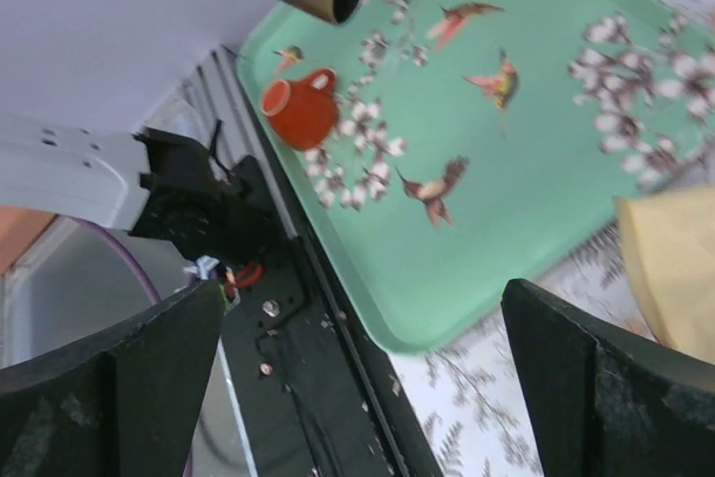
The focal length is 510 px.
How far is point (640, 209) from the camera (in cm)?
29.9
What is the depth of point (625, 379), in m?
0.080
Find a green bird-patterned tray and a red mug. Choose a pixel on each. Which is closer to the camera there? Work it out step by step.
Green bird-patterned tray: at (537, 90), depth: about 38.9 cm
Red mug: at (299, 106), depth: about 47.5 cm
Compare the depths: 38.9 < 47.5
Answer: green bird-patterned tray
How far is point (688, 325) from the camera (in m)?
0.271
